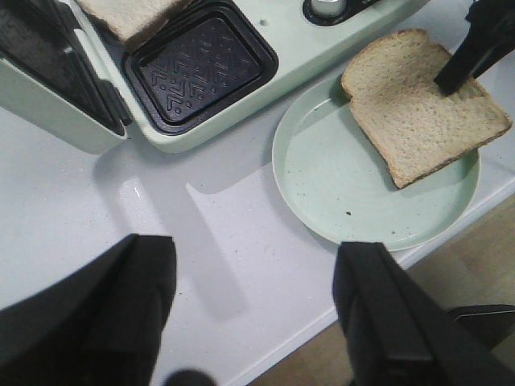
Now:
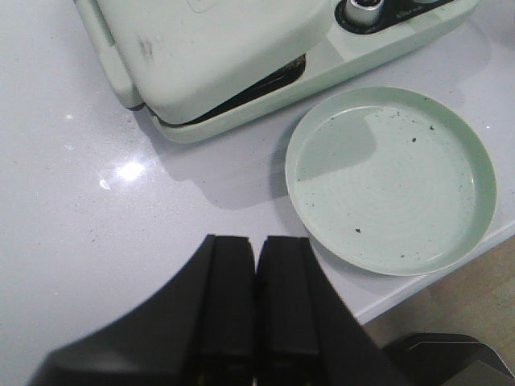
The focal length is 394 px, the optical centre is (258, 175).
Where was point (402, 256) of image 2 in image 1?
[393, 232]
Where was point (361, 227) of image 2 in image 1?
[351, 210]
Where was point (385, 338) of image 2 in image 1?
hidden
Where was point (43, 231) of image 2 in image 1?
[64, 247]
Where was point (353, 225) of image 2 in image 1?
[344, 209]
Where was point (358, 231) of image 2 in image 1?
[348, 213]
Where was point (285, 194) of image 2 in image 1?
[275, 188]
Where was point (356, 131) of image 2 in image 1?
[339, 118]
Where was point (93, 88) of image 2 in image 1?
hidden
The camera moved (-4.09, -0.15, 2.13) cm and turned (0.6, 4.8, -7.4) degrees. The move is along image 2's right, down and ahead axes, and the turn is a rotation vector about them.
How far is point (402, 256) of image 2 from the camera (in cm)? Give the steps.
Match in image 1: (393, 232)
Lens distortion: small
With the camera's turn undone = (393, 232) rotated by (-0.6, -4.8, 7.4) degrees = (349, 249)
Parallax in x = 349 - 402 = -53 px
Pixels from centre = 349 - 258 = 91 px
Depth = (focal length × move right - pixels from centre × move ahead) / parallax = (394 × (-4.09) - 91 × 2.13) / (-53) = (-1611.46 - 193.83) / (-53) = -1805.29 / (-53) = 34.1 cm
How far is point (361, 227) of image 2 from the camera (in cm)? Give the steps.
Match in image 1: (351, 210)
Lens distortion: small
With the camera's turn undone = (351, 210) rotated by (-0.6, -4.8, 7.4) degrees = (311, 223)
Parallax in x = 311 - 361 = -50 px
Pixels from centre = 311 - 258 = 53 px
Depth = (focal length × move right - pixels from centre × move ahead) / parallax = (394 × (-4.09) - 53 × 2.13) / (-50) = (-1611.46 - 112.89) / (-50) = -1724.35 / (-50) = 34.5 cm
